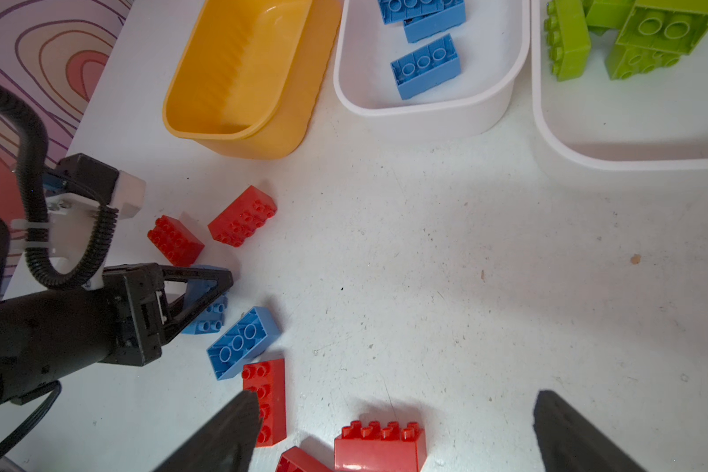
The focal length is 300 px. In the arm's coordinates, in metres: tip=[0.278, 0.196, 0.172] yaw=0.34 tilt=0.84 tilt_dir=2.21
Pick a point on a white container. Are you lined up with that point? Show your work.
White container: pixel (458, 109)
Where the gripper would land if lowered vertically: (452, 367)
Gap right in the picture ≈ 0.025 m
Gap up in the picture ≈ 0.177 m
Picture right, in the arm's axes = (cos(yaw), sin(yaw)) = (cos(0.34), sin(0.34)) = (0.943, 0.333)
Picture up, in the arm's axes = (-sin(yaw), cos(yaw)) = (-0.333, 0.943)
Move = gap right × picture right + gap up × picture up = 0.025 × (0.943, 0.333) + 0.177 × (-0.333, 0.943) = (-0.035, 0.175) m
Goal = tip + move = (0.278, 0.196) + (-0.035, 0.175) = (0.243, 0.371) m
Length of the move = √((-0.035)² + 0.175²) = 0.178 m
Lined up (within 0.02 m)? 0.178 ≥ 0.02, so no
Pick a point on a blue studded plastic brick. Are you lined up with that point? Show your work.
Blue studded plastic brick: pixel (428, 66)
Where the gripper would land if lowered vertically: (452, 367)
Gap right in the picture ≈ 0.000 m
Gap up in the picture ≈ 0.260 m
Picture right, in the arm's axes = (cos(yaw), sin(yaw)) = (cos(0.34), sin(0.34)) = (0.943, 0.333)
Picture up, in the arm's axes = (-sin(yaw), cos(yaw)) = (-0.333, 0.943)
Move = gap right × picture right + gap up × picture up = 0.000 × (0.943, 0.333) + 0.260 × (-0.333, 0.943) = (-0.087, 0.245) m
Goal = tip + move = (0.278, 0.196) + (-0.087, 0.245) = (0.191, 0.441) m
Length of the move = √((-0.087)² + 0.245²) = 0.260 m
Lined up (within 0.02 m)? 0.260 ≥ 0.02, so no
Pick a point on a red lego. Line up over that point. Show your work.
Red lego: pixel (252, 208)
Where the gripper would land if lowered vertically: (452, 367)
Gap right in the picture ≈ -0.193 m
Gap up in the picture ≈ 0.144 m
Picture right, in the arm's axes = (cos(yaw), sin(yaw)) = (cos(0.34), sin(0.34)) = (0.943, 0.333)
Picture up, in the arm's axes = (-sin(yaw), cos(yaw)) = (-0.333, 0.943)
Move = gap right × picture right + gap up × picture up = -0.193 × (0.943, 0.333) + 0.144 × (-0.333, 0.943) = (-0.230, 0.072) m
Goal = tip + move = (0.278, 0.196) + (-0.230, 0.072) = (0.048, 0.268) m
Length of the move = √((-0.230)² + 0.072²) = 0.241 m
Lined up to begin with (within 0.02 m)? 0.241 ≥ 0.02, so no
